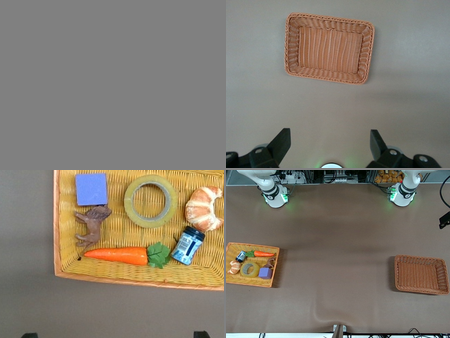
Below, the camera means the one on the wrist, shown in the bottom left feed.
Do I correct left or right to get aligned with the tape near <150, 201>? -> right
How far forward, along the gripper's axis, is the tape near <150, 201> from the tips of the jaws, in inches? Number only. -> 17.2
